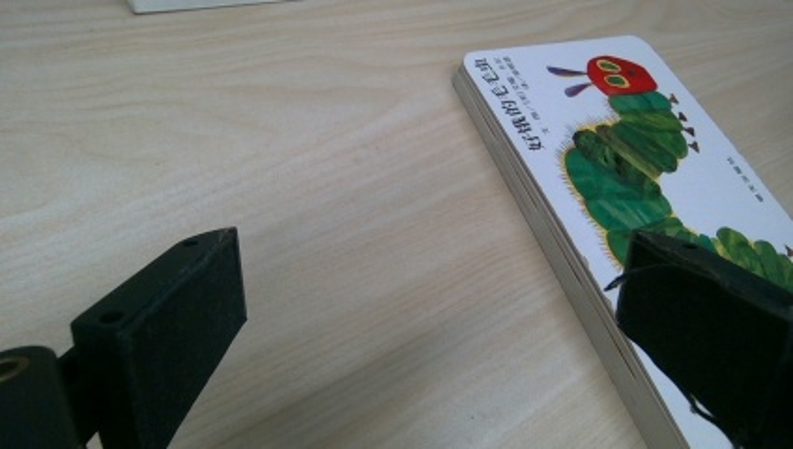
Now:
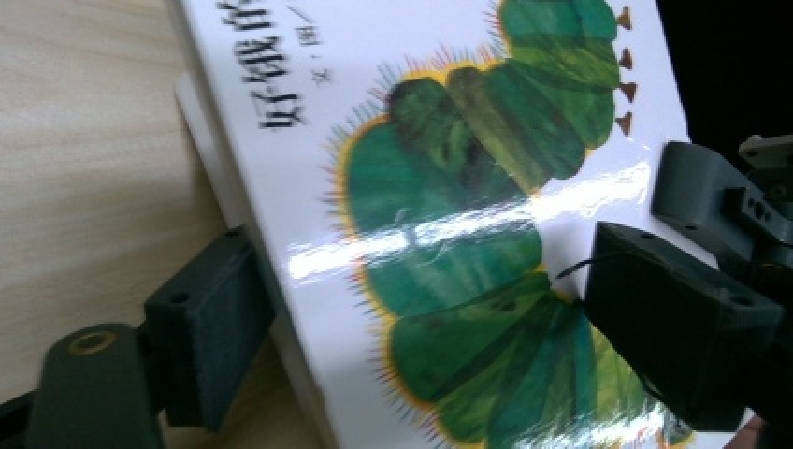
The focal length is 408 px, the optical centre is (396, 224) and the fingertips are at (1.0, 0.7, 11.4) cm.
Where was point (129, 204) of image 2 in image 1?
[454, 158]
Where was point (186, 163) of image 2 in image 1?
[467, 130]
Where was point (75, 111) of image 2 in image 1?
[414, 105]
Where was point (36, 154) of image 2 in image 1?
[407, 133]
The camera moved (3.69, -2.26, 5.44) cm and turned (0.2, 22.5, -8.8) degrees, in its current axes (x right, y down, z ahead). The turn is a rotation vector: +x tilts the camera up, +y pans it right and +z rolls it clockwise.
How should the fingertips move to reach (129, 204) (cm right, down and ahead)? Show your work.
Same point in image 1: (454, 158)
Lens distortion: small
Without the rotation = (454, 158) rotated by (-0.2, -22.5, 8.8) degrees = (302, 156)
Disparity in x = 302 - 129 = 173 px
Pixels from centre = 302 - 396 = -94 px
Depth = (focal length * move right - pixels from centre * move ahead) / disparity = (408 * 3.69 - (-94) * 5.44) / 173 = (1505.52 - (-511.36)) / 173 = 2016.88 / 173 = 11.7 cm
Right of the camera = (x - centre x) * depth / focal length = (129 - 396) * 11.7 / 408 = -7.7 cm
Down from the camera = (y - centre y) * depth / focal length = (204 - 224) * 11.7 / 408 = -0.6 cm
Offset = (right, down, depth) - fingertips = (-7.7, -0.6, 11.7) - (1.0, 0.7, 11.4) = (-8.7, -1.3, 0.3) cm
If I closed now, would that point be between the fingertips? no
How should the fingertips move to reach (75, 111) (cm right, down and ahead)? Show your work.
Same point in image 1: (414, 105)
Lens distortion: small
Without the rotation = (414, 105) rotated by (-0.2, -22.5, 8.8) degrees = (268, 92)
Disparity in x = 268 - 75 = 193 px
Pixels from centre = 268 - 396 = -128 px
Depth = (focal length * move right - pixels from centre * move ahead) / disparity = (408 * 3.69 - (-128) * 5.44) / 193 = (1505.52 - (-696.32)) / 193 = 2201.84 / 193 = 11.4 cm
Right of the camera ≈ -9.1 cm
Down from the camera ≈ -3.2 cm
Offset = (right, down, depth) - fingertips = (-9.1, -3.2, 11.4) - (1.0, 0.7, 11.4) = (-10.1, -3.9, 0.0) cm
If I closed now, would that point be between the fingertips? no
